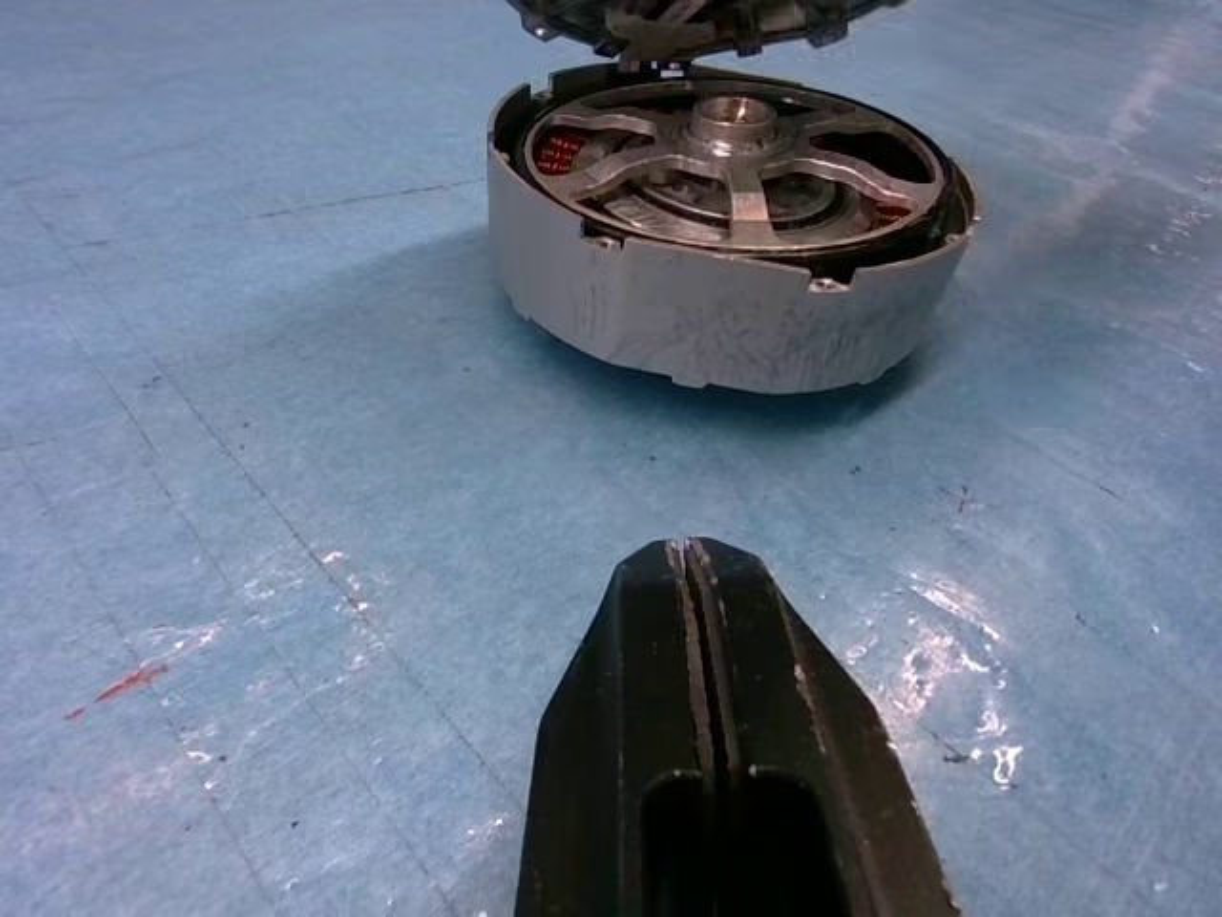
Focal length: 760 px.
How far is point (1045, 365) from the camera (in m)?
0.16
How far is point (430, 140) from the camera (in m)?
0.21
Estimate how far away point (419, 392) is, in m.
0.14
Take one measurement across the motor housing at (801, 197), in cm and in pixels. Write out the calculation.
Physical span ~ 9.2 cm
Opposite edges: (489, 197), (974, 197)
Span in the image = 974 - 489 = 485 px
